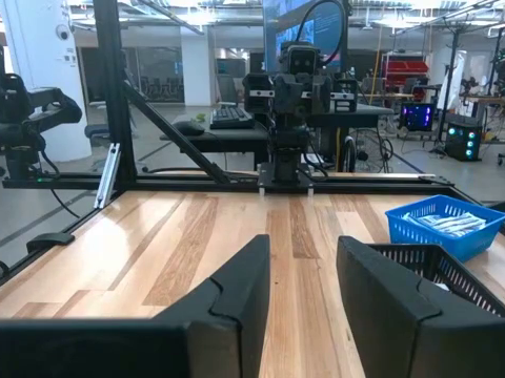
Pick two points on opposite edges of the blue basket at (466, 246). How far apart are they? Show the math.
Physical size ~ 15.2 cm
Edge pixels: (386, 211), (493, 239)
Size in the image = sqrt((493 - 386)**2 + (239 - 211)**2) = 111 px
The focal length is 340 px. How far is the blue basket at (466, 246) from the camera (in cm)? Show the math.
Depth = focal length * physical size / size in the image = 340 * 15.2 / 111 = 46.6 cm
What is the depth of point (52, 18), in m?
2.679
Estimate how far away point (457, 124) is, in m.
3.874
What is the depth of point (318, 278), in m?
0.437
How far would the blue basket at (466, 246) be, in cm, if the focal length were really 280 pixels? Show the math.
Depth = focal length * physical size / size in the image = 280 * 15.2 / 111 = 38.3 cm
